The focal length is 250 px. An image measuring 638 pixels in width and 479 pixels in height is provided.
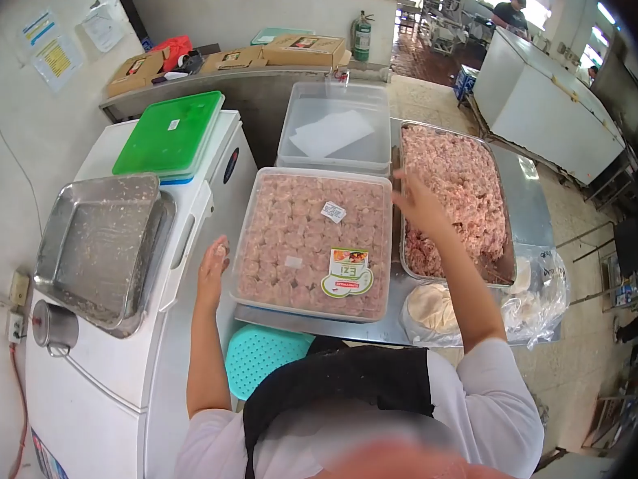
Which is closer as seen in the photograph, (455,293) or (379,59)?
(455,293)

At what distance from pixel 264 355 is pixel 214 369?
40.6 centimetres

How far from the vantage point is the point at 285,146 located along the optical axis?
667 millimetres

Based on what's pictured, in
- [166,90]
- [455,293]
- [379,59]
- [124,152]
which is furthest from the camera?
[379,59]

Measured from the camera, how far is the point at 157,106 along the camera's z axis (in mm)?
602

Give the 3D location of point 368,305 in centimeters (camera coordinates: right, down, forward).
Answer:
(9.0, 11.8, 43.5)

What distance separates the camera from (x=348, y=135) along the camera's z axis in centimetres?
69.7

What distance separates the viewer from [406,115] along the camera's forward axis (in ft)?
6.255

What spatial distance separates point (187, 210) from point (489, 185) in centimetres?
79.0

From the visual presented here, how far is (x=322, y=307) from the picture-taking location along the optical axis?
17.30 inches

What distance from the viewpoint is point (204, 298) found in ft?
1.304

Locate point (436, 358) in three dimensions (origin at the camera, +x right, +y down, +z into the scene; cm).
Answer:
(16.3, 16.0, 28.6)

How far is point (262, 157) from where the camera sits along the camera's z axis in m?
1.190

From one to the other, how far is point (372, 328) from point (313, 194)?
12.96 inches

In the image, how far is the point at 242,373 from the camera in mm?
706

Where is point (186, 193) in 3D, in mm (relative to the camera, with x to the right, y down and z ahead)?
(-305, -107, 518)

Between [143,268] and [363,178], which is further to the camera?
[363,178]

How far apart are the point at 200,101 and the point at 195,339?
2.094 ft

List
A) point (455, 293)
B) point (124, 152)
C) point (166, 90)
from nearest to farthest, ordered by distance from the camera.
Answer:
point (455, 293), point (124, 152), point (166, 90)

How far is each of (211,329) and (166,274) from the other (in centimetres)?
16.5

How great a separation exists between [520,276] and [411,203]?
0.411 meters

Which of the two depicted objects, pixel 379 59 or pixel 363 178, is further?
pixel 379 59

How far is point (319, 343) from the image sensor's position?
2.468 ft
